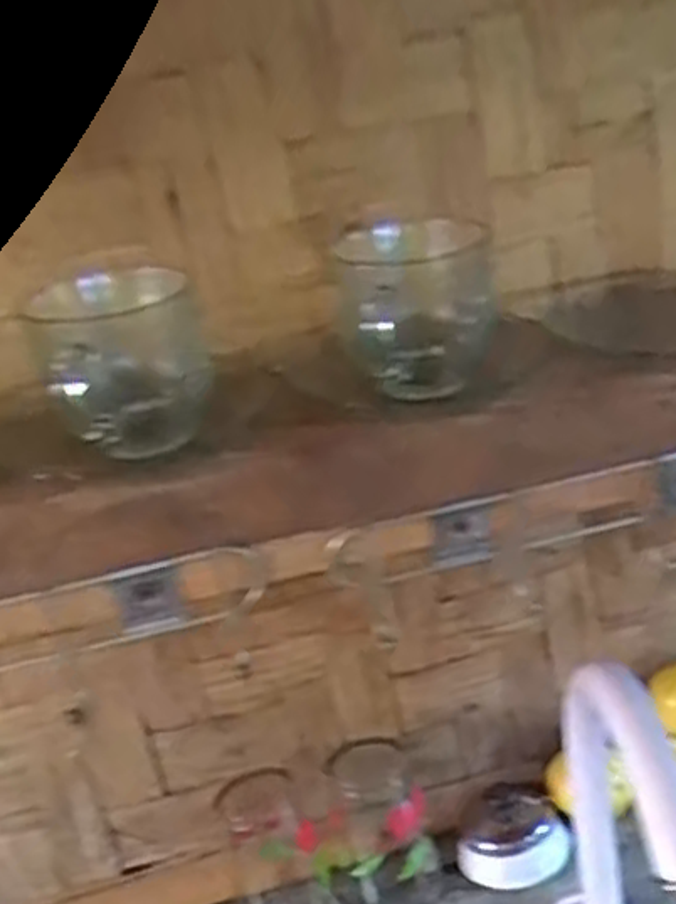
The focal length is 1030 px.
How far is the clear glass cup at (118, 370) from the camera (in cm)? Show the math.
Endpoints: (117, 253), (118, 460)
Physical span ≈ 9.7 cm
Apparent span = √((118 − 117)² + (460 − 253)²) = 207 px
Depth = focal length × physical span / apparent span = 1030 × 9.7 / 207 = 48.3 cm
